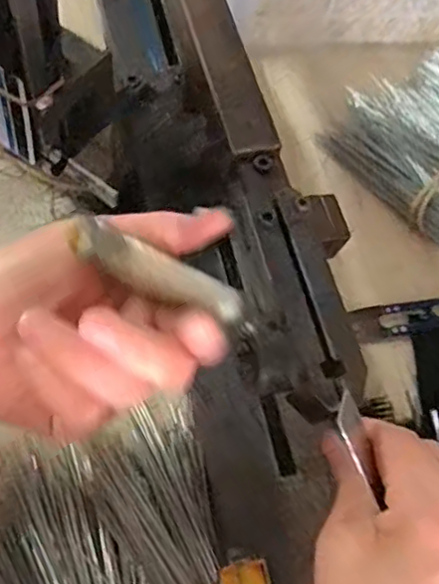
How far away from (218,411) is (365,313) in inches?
5.71

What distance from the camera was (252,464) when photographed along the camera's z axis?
0.393m

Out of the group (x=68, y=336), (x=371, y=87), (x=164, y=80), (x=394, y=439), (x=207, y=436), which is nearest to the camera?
(x=68, y=336)

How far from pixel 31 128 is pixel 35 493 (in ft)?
0.769

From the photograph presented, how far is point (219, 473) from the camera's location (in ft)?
1.300

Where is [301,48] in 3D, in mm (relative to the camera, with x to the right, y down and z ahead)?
(75, -230, 572)

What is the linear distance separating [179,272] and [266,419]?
0.179 metres

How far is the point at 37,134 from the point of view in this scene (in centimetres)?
39.1

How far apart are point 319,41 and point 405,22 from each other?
0.259 ft

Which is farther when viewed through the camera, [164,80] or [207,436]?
[164,80]

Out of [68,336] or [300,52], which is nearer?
[68,336]

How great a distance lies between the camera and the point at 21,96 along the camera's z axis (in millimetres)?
358

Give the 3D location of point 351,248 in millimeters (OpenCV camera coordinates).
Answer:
(101, -35, 485)

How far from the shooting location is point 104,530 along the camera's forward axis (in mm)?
364

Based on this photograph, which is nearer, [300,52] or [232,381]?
[232,381]

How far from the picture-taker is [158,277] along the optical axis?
0.812 ft

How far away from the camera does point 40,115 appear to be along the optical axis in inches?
14.58

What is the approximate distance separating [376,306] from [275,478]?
0.160 meters

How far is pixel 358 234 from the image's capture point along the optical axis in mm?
491

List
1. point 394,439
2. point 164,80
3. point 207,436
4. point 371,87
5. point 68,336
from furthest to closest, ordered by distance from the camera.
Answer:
point 371,87, point 164,80, point 207,436, point 394,439, point 68,336

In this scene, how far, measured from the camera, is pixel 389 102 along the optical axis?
20.99 inches

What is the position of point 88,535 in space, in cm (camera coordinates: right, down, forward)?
(-7.9, 14.3, 36.2)

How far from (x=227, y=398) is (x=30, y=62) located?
0.792 ft
